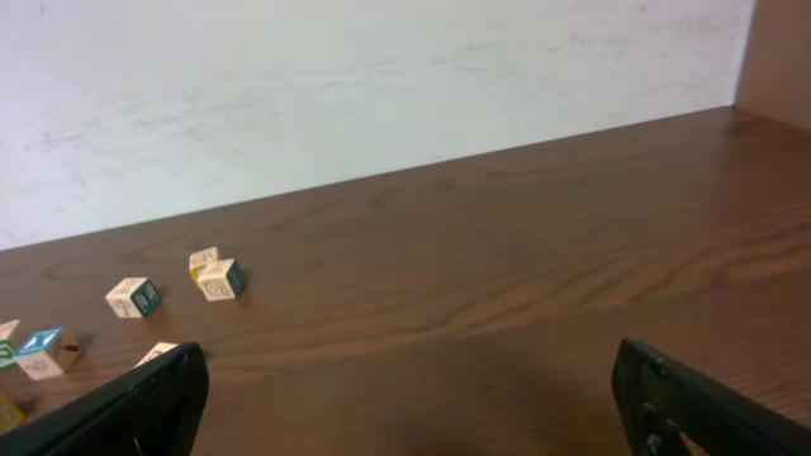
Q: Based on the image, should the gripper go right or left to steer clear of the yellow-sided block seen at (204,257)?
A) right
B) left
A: A
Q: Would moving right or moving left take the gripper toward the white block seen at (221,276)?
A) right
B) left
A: B
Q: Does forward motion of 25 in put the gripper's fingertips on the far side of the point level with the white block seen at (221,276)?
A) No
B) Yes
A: B
